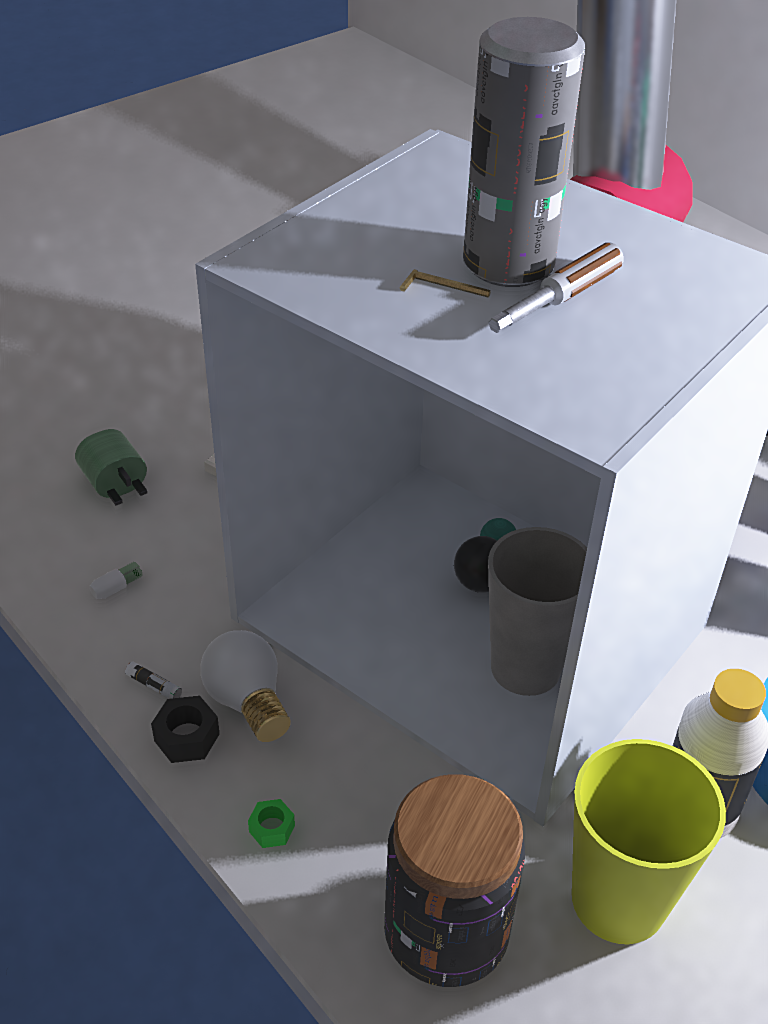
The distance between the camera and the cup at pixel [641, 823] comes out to 73.2 cm.
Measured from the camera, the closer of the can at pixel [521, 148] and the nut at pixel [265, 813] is the can.
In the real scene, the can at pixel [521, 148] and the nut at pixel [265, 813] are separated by 43.6 cm, point to point.
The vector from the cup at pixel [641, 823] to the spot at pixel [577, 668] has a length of 13.2 cm.
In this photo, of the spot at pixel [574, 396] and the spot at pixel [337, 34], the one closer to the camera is the spot at pixel [574, 396].
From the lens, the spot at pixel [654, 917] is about 69.1 cm away.
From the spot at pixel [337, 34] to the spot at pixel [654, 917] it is 136.5 cm.
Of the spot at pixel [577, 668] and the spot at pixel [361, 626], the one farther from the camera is the spot at pixel [361, 626].
